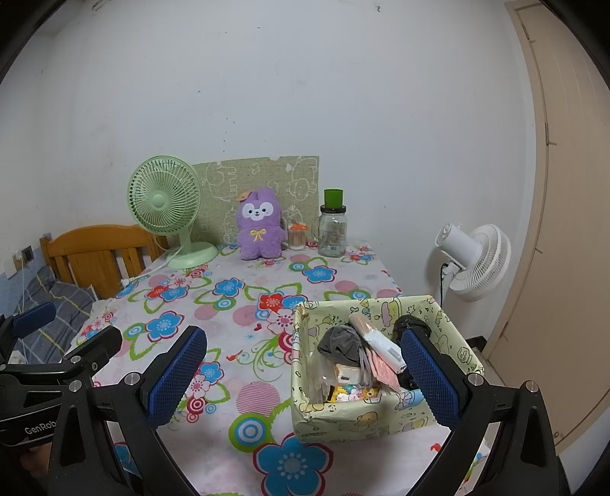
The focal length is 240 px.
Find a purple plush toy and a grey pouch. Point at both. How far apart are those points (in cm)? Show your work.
Purple plush toy: at (260, 226), depth ~ 65.2 cm
Grey pouch: at (339, 345), depth ~ 25.3 cm
Difference across the image ~ 25.3 cm
Depth difference = 65.2 - 25.3 = 39.9 cm
Distance = sqrt(difference across the image**2 + depth difference**2) = sqrt(25.3**2 + 39.9**2) = 47.2 cm
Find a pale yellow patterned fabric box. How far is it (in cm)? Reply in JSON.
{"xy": [385, 414], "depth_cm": 16.5}
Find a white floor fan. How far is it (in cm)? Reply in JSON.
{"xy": [473, 261], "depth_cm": 63.3}
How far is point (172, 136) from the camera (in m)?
0.626
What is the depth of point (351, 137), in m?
0.664
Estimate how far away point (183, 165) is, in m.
0.493
